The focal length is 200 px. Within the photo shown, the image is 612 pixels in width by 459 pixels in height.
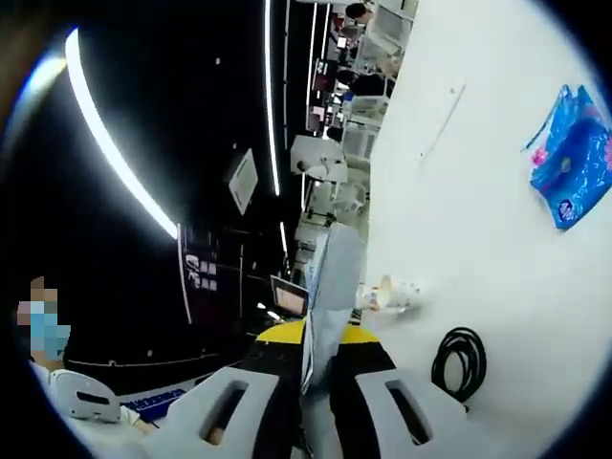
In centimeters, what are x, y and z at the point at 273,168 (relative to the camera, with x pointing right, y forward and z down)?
(-108.7, 497.9, -167.4)

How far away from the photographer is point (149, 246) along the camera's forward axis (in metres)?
1.970

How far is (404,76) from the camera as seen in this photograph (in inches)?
23.53

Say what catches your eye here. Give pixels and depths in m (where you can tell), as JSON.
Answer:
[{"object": "glossy blue pouch", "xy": [572, 158]}, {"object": "table", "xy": [478, 239], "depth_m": 0.224}, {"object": "paper cup", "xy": [392, 294], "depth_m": 0.337}, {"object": "grey-white flat packet", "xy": [330, 277]}]

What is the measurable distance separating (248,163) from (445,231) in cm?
356.4

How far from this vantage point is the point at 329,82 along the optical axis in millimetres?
2594

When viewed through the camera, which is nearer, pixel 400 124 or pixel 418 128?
pixel 418 128

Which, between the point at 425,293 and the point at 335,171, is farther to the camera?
the point at 335,171

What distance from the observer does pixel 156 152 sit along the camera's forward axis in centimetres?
162.0

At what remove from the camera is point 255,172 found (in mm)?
3759

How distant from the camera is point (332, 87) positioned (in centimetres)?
265.1

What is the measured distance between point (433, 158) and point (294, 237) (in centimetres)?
560.0

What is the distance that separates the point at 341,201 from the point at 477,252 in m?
3.718

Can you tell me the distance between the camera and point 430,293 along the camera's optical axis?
32.9 centimetres

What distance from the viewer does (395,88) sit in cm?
73.1

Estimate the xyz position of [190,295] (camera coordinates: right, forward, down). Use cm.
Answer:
(-63.8, 86.2, 31.8)

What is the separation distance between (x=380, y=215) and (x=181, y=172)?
250.5cm

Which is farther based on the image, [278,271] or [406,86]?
[278,271]
